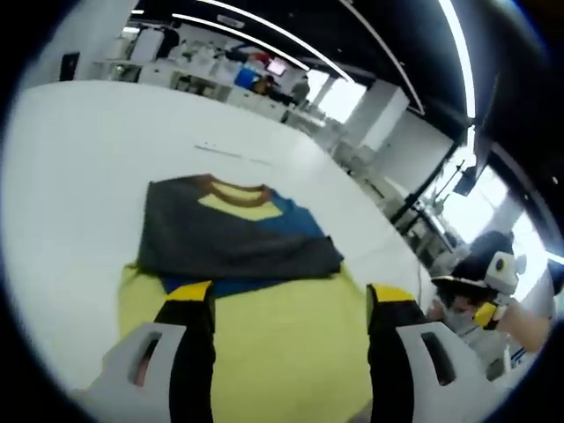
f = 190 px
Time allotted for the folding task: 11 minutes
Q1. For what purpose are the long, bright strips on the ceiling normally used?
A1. Lighting the room

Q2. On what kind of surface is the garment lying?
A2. The garment is lying on a large, smooth white tabletop.

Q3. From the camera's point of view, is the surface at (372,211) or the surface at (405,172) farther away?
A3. the surface at (405,172)

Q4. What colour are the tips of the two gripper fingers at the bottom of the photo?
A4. The tips of the gripper fingers are yellow.

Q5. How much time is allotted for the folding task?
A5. 11 minutes

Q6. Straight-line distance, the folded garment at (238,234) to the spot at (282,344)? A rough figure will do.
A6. about 16 centimetres

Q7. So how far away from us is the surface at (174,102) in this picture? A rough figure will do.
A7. about 56 centimetres

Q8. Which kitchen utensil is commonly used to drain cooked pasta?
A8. A colander

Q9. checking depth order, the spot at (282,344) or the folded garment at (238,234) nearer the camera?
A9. the spot at (282,344)

